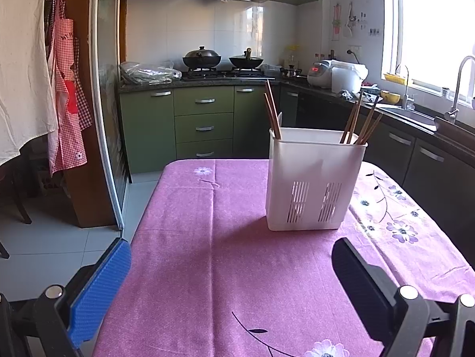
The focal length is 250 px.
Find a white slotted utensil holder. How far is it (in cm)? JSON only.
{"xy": [313, 179], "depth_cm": 34.3}
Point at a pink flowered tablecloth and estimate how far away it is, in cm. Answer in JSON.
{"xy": [217, 271], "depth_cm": 31.6}
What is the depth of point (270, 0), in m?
2.041
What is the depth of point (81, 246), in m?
1.239
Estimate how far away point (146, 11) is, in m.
1.781
